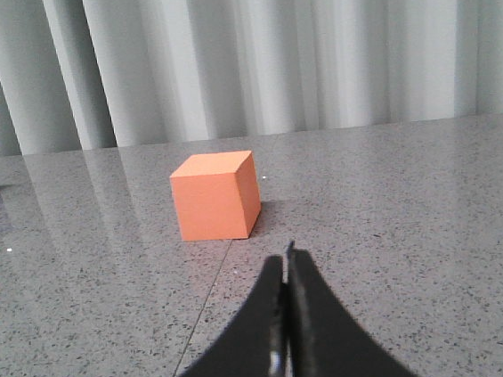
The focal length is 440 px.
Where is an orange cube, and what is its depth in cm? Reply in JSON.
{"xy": [215, 194], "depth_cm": 37.4}
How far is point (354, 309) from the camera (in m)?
0.275
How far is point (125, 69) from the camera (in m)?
0.719
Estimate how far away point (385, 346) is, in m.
0.244
